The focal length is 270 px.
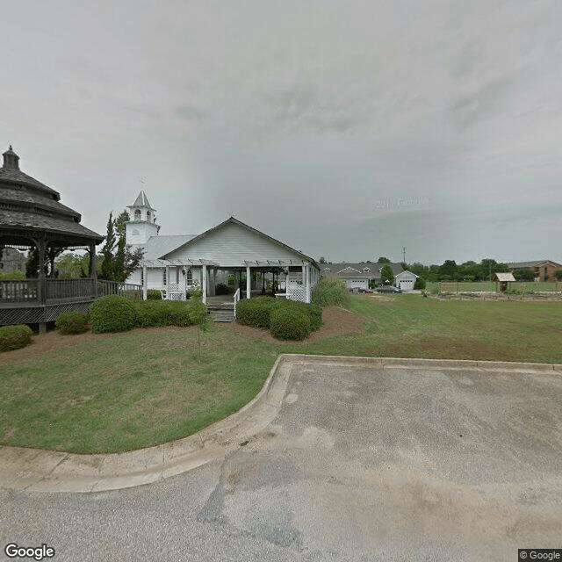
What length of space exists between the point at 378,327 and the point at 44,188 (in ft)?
63.1

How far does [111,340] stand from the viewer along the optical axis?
967cm

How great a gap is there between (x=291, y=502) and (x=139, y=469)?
209 cm

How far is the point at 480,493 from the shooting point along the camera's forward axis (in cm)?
307

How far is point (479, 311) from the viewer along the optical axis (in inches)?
804

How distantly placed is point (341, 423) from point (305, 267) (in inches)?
468

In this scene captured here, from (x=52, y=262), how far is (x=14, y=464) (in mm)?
16026

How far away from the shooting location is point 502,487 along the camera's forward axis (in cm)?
316

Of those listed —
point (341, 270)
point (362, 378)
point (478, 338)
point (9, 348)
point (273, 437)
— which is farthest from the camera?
point (341, 270)

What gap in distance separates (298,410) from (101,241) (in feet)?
48.4

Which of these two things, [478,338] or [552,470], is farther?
[478,338]

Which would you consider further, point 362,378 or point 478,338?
point 478,338

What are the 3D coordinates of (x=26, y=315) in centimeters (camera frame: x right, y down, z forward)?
(-1029, 140, 1074)

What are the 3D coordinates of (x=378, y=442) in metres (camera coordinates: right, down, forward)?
(1.50, 2.47, 4.07)

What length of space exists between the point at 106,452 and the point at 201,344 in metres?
5.30

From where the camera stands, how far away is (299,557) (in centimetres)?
236

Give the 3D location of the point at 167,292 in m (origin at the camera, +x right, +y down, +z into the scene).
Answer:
(-7.36, 0.77, 17.19)

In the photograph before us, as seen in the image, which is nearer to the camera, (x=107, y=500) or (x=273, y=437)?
(x=107, y=500)

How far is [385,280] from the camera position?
203 feet

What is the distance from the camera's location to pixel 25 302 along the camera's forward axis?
1099 cm

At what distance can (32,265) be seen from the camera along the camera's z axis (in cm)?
1523

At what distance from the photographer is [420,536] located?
8.42 feet

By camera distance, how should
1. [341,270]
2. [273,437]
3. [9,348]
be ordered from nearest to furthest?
[273,437] → [9,348] → [341,270]
